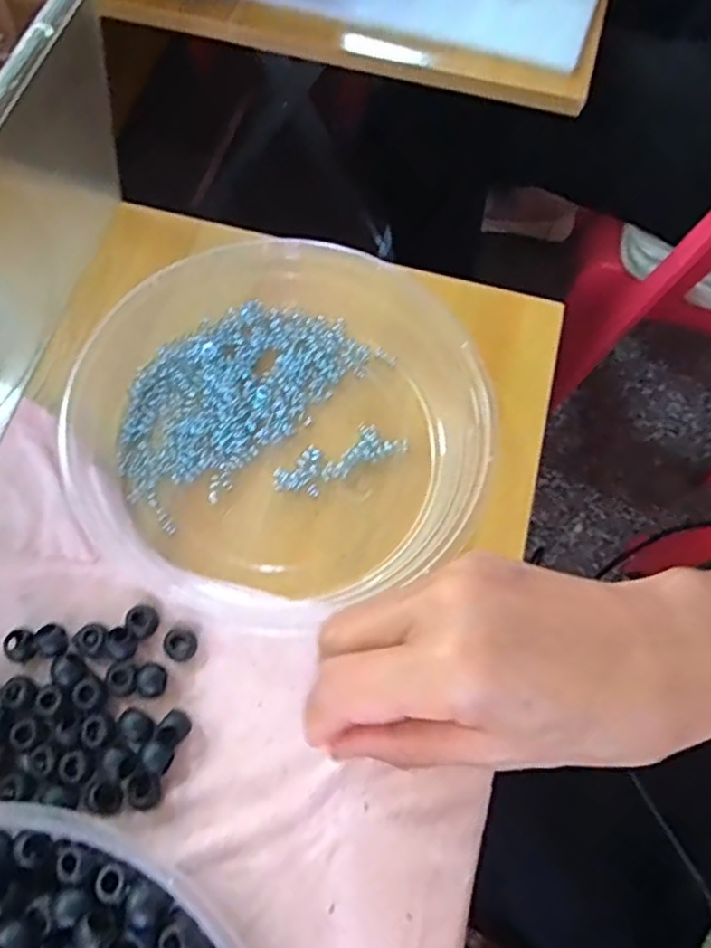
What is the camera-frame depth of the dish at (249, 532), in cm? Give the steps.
Opposite edges: (57, 432), (493, 432)
Real span parallel to the image plane ≈ 22.2 cm
Span in the image = 493 - 57 = 436 px
Focal length ≈ 630 px
Distance from the camera = focal length * real span / span in the image = 630 * 22.2 / 436 = 32.1 cm
